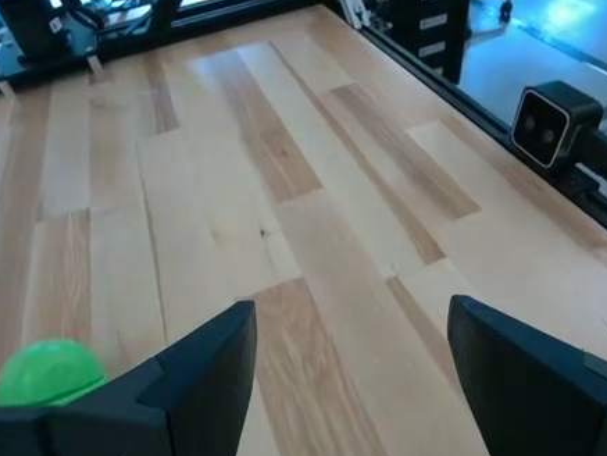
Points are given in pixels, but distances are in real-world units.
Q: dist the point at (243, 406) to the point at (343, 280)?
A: 195 millimeters
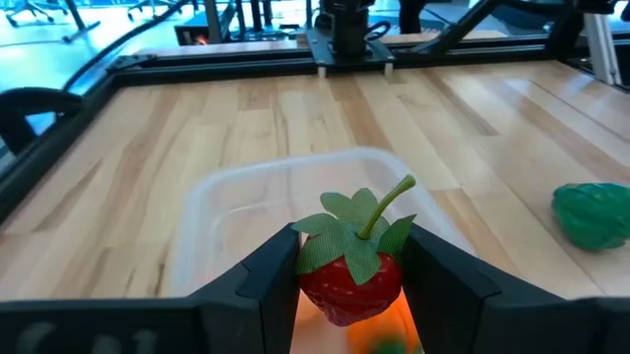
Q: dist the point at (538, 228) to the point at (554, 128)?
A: 188 millimeters
